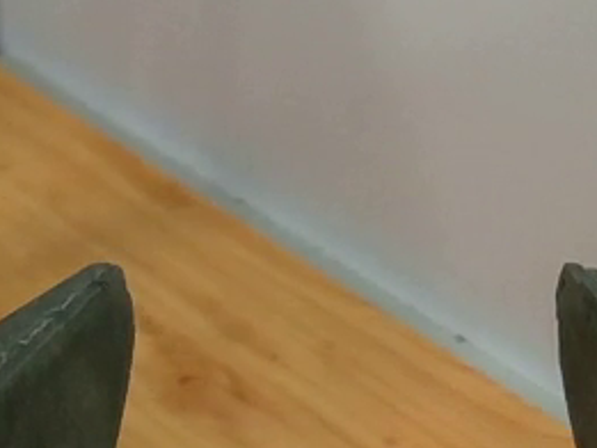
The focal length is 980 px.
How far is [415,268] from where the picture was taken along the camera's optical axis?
2.474 ft

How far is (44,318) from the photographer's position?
119 mm

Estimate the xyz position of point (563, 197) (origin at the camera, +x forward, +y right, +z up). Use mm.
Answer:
(638, 175, 18)

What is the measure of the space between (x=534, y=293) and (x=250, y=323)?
0.205 metres

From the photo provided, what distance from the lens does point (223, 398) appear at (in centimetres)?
66.4

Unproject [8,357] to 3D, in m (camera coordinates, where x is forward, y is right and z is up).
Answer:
(0.106, -0.030, -0.014)

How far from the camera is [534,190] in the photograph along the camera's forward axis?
65.0 cm

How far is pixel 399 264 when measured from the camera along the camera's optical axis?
0.763 m

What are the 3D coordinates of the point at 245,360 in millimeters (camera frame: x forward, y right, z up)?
(694, -36, -94)

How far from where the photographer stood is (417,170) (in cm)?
71.0

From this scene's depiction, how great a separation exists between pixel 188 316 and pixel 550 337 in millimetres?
260

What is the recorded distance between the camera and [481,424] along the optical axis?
675 mm

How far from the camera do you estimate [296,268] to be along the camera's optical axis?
77.4 centimetres

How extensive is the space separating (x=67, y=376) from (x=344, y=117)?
628 millimetres

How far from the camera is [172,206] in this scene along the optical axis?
2.675 ft

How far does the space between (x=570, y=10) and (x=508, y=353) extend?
267 mm

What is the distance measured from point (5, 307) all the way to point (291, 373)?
206mm

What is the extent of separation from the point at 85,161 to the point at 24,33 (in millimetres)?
188
